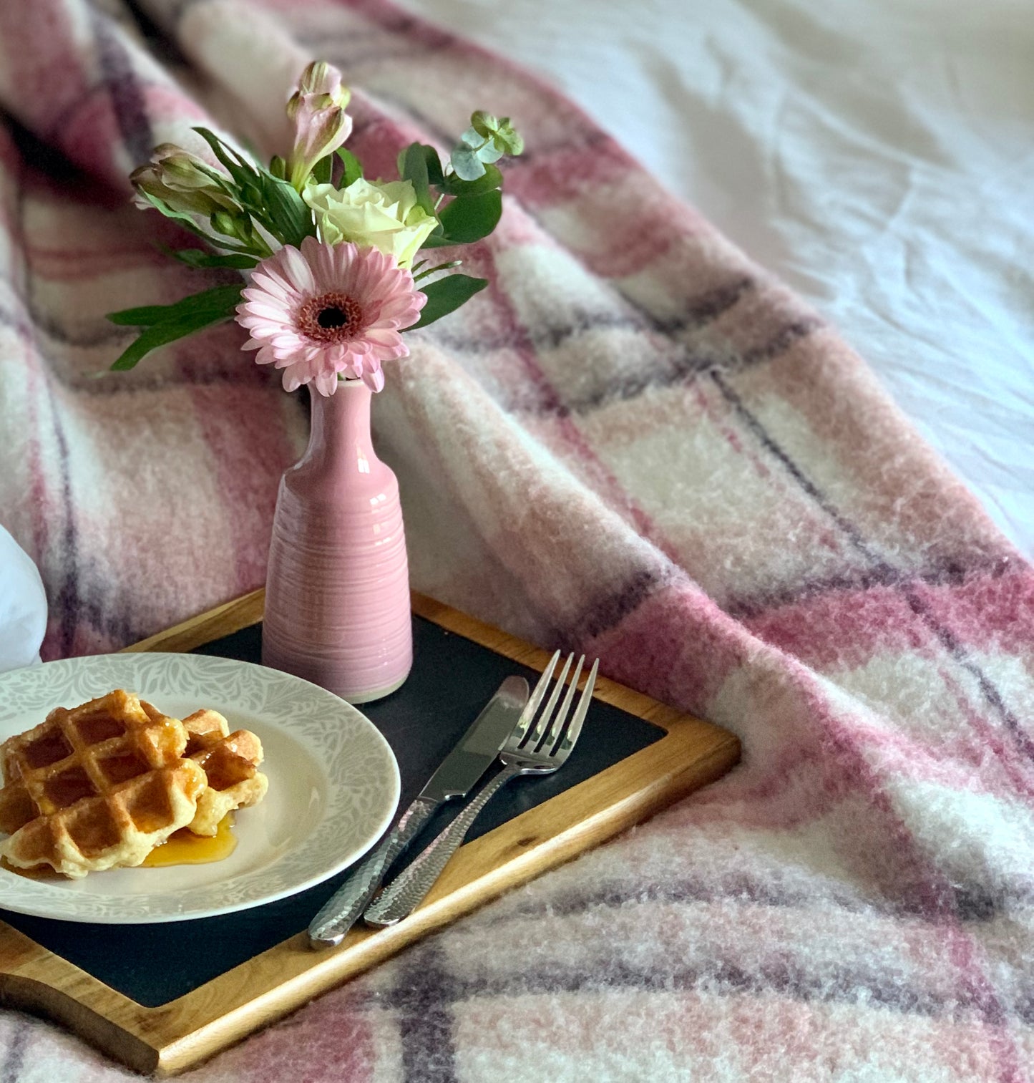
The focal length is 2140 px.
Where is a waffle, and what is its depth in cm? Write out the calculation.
Location: (223, 768)
Edge pixels: (215, 833), (217, 711)
Size in the image = sqrt((217 - 215)^2 + (833 - 711)^2) = 122 px
Real size: about 5.2 cm
Distance from the camera = focal length * real size / size in the image = 2140 * 5.2 / 122 = 91.2 cm
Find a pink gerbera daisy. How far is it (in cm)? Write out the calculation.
Location: (328, 313)
Edge pixels: (237, 318), (421, 306)
Size in the image = sqrt((421 - 237)^2 + (318 - 306)^2) = 184 px
Real size: about 7.9 cm
Distance from the camera = focal length * real size / size in the image = 2140 * 7.9 / 184 = 91.9 cm
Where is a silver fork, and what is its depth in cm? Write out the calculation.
Location: (517, 760)
Edge pixels: (378, 925), (599, 661)
Size in the image = sqrt((599 - 378)^2 + (925 - 661)^2) = 344 px
Real size: about 15.5 cm
Distance from the camera = focal length * real size / size in the image = 2140 * 15.5 / 344 = 96.4 cm
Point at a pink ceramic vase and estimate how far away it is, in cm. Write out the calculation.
Location: (340, 560)
Edge pixels: (338, 384), (344, 698)
Size in the image = sqrt((344 - 338)^2 + (698 - 384)^2) = 314 px
Real size: about 14.8 cm
Distance from the camera = focal length * real size / size in the image = 2140 * 14.8 / 314 = 100.9 cm
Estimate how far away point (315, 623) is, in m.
1.008
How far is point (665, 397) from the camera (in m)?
1.225
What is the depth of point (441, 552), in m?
1.157
